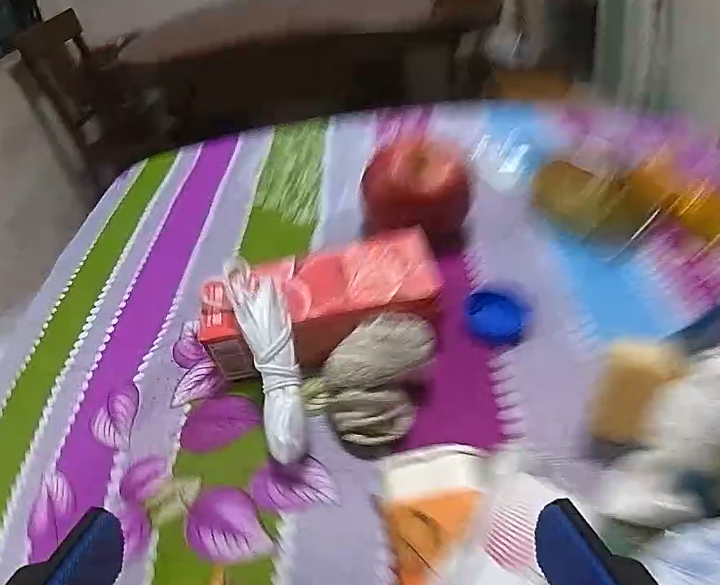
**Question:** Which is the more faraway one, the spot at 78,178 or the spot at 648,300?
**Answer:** That would be the spot at 78,178.

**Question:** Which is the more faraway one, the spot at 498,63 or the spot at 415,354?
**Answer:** That would be the spot at 498,63.

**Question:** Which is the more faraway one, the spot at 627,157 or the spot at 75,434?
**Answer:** That would be the spot at 627,157.

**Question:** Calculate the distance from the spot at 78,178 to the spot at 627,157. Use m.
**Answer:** Around 1.975m.

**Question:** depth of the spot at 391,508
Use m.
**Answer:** Around 0.173m.

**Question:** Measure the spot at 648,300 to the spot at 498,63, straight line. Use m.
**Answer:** Looks like 1.739m.

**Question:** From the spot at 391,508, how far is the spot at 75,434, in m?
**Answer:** It's about 0.199m.

